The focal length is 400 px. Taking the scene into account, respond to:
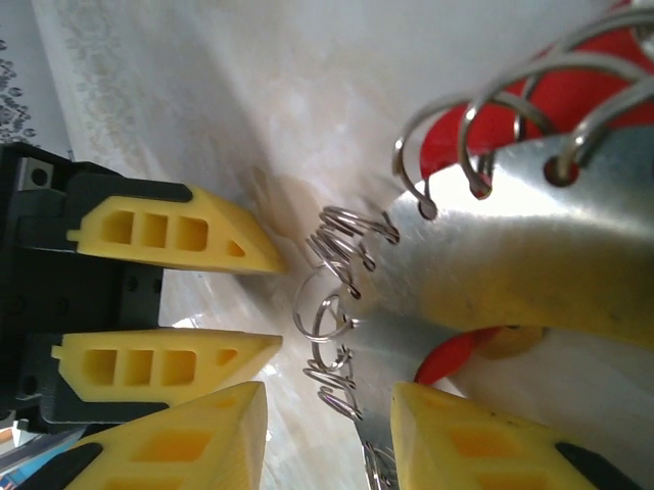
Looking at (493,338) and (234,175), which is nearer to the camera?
(493,338)

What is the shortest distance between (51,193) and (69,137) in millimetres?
514

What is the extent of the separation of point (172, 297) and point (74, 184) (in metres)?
0.209

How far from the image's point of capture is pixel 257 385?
0.284 ft

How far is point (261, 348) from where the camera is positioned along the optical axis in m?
0.125

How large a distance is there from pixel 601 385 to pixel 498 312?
21 mm

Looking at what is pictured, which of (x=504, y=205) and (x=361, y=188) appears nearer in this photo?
(x=504, y=205)

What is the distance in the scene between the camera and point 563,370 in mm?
72

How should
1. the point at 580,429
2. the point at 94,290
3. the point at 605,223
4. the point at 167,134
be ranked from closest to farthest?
the point at 605,223 < the point at 580,429 < the point at 94,290 < the point at 167,134

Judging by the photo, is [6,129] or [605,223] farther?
[6,129]

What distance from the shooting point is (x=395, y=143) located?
8.6cm

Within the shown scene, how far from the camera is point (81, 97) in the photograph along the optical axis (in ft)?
1.251

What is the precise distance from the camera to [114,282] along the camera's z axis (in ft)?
0.536

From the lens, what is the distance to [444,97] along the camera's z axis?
0.073m

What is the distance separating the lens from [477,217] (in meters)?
0.065

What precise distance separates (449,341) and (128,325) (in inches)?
5.40

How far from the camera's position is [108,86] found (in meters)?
0.282

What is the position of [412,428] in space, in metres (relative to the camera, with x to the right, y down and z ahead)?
(0.015, 0.033, 0.073)

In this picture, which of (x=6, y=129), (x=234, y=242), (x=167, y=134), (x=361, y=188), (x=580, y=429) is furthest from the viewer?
(x=6, y=129)

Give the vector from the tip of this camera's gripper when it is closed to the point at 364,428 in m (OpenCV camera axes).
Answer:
(0.010, 0.016, 0.022)

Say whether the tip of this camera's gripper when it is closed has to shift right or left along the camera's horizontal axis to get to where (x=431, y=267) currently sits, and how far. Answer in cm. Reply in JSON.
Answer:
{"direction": "right", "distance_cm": 1.9}

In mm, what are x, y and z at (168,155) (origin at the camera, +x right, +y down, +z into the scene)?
(-87, -51, 220)

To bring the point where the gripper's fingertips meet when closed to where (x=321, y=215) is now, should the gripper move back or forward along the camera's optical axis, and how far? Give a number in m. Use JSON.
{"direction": "forward", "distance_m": 0.024}

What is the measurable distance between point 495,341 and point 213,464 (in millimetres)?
57

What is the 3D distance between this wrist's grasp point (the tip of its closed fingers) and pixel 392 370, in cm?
1.7

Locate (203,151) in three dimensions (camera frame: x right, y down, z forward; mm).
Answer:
(-54, -43, 176)
